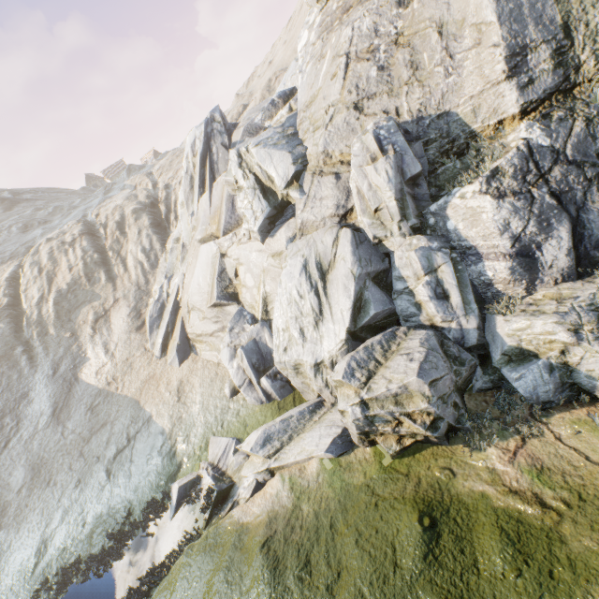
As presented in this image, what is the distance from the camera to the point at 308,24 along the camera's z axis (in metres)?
15.8

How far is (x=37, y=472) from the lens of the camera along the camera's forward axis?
1764 centimetres

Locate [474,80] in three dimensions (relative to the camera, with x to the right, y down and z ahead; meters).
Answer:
(5.43, -6.77, 9.27)

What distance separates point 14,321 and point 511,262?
125ft

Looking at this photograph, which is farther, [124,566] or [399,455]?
[124,566]

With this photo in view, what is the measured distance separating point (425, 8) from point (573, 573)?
50.8ft

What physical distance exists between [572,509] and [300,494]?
6.44 metres

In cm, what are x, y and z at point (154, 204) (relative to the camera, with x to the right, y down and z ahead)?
(-1676, -1101, 3472)

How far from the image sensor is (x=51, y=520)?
15008 millimetres

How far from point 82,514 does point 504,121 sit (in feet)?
76.7

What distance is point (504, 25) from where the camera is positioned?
8680 millimetres

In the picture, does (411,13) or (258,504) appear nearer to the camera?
(258,504)

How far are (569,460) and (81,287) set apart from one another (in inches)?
1369

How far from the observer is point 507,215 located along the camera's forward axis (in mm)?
8570

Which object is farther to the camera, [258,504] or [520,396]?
[258,504]

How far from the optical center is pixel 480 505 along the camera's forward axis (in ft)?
21.2

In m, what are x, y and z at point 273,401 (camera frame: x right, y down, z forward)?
(-1.16, 4.61, 13.46)

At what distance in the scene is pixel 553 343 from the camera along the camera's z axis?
714cm

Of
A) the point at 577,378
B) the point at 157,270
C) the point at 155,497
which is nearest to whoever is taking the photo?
the point at 577,378

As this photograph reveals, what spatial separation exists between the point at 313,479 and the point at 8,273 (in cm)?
4260

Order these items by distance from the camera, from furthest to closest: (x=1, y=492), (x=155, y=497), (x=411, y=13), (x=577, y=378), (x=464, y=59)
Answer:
(x=1, y=492) > (x=155, y=497) > (x=411, y=13) > (x=464, y=59) > (x=577, y=378)

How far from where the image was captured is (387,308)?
10.1 m

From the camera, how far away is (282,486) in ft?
32.0
